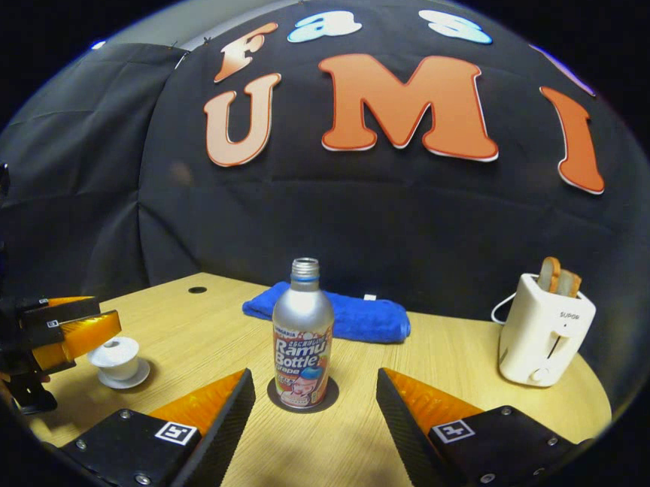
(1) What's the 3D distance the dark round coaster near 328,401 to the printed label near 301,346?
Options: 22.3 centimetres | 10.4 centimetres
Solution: 10.4 centimetres
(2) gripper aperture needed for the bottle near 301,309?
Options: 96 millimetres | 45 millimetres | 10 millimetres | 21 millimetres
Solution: 45 millimetres
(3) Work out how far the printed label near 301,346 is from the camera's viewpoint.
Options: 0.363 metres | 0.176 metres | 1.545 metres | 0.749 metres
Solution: 0.176 metres
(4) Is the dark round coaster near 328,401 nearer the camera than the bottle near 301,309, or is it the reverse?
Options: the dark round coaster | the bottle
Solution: the bottle
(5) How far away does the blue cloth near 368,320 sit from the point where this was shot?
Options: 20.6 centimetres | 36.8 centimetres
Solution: 36.8 centimetres
